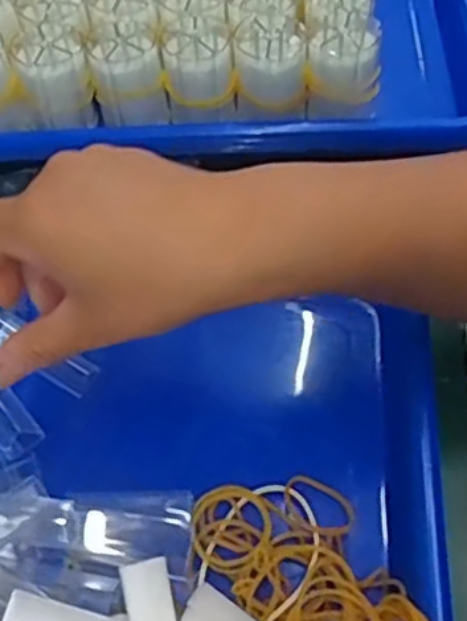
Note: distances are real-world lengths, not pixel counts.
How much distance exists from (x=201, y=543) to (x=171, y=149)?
0.224 meters

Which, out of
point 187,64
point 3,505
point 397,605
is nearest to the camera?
point 397,605

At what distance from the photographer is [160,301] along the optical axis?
11.73 inches

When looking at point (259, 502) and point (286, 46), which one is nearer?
point (259, 502)

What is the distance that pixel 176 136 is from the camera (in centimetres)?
45.0

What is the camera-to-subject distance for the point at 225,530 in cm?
34.2

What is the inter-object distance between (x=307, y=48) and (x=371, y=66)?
36 mm

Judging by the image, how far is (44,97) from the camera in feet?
1.460

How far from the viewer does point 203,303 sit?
300 millimetres

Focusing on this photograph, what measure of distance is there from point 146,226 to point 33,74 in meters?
0.189

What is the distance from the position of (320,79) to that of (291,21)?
0.040 meters

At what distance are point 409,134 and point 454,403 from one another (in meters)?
0.154

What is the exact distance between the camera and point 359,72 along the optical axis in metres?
0.427

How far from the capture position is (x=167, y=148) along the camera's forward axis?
455 millimetres

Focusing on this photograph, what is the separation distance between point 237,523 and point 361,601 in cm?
6.2

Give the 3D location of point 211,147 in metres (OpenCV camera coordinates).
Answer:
(-0.013, -0.093, 0.454)

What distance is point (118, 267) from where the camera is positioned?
290mm

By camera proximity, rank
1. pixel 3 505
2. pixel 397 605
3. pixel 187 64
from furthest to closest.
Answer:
pixel 187 64, pixel 3 505, pixel 397 605

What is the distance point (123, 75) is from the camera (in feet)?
1.423

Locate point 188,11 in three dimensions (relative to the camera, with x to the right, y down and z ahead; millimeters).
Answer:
(-25, -169, 447)

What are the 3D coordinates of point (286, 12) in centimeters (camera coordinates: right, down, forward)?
(3.0, -17.0, 45.0)

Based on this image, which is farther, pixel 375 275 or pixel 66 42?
pixel 66 42
